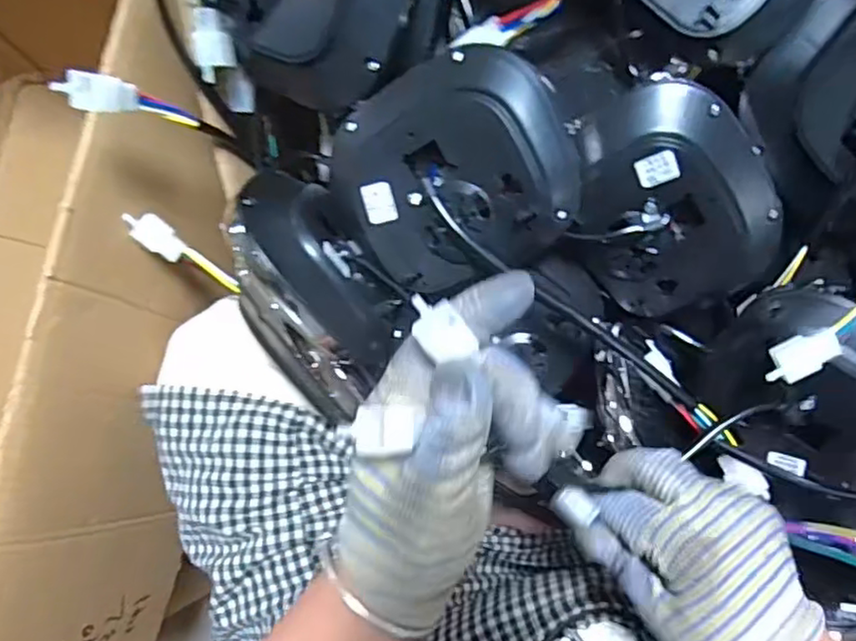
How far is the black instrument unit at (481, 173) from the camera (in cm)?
38.6
